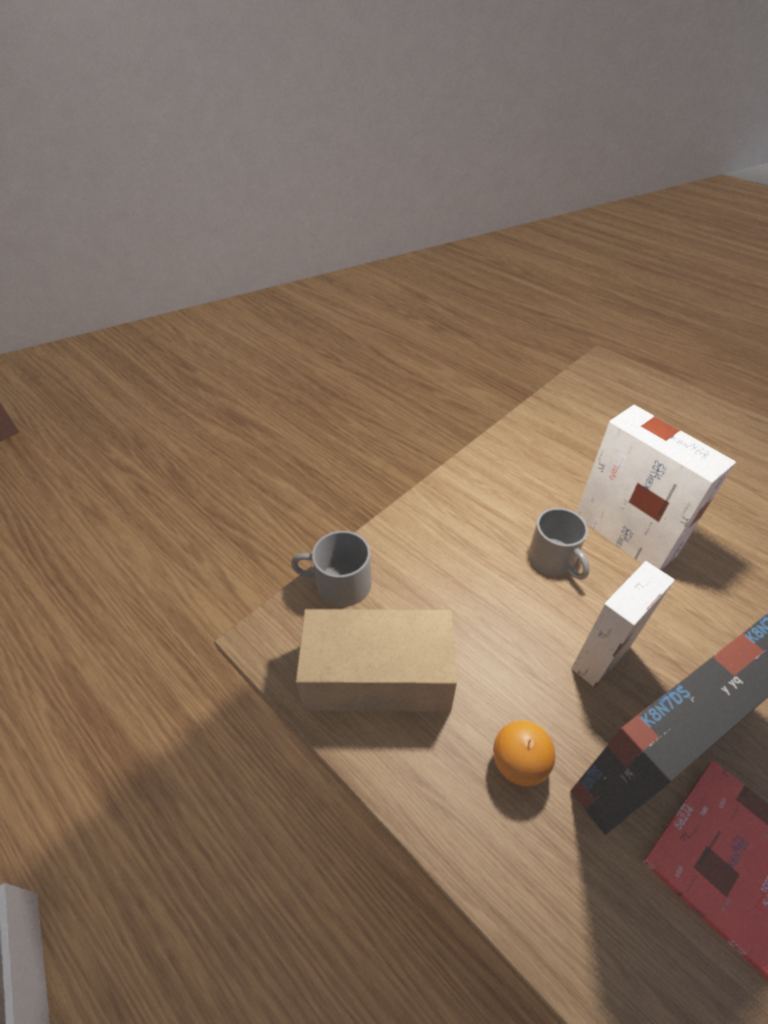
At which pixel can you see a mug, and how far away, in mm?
[339, 561], 906 mm

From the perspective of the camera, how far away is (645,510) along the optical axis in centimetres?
84.4

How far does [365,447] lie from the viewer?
2127 mm

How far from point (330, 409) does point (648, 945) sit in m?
1.968

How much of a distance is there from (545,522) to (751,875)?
1.631ft

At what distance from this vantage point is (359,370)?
96.78 inches

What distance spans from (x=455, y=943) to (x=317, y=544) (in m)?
0.912

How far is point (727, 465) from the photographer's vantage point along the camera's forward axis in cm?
75.3

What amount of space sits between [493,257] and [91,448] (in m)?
2.336

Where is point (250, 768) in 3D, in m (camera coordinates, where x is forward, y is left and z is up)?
(1.367, 0.324, -0.623)

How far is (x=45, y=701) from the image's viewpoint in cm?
148.4

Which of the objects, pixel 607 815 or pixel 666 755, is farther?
pixel 607 815

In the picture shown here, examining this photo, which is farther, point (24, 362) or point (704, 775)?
point (24, 362)

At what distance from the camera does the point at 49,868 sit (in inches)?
48.55

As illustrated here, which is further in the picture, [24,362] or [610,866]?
[24,362]

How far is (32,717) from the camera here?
1456 millimetres

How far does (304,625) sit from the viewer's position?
73.8cm

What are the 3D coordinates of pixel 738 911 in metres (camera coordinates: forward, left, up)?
(0.593, -0.374, -0.421)
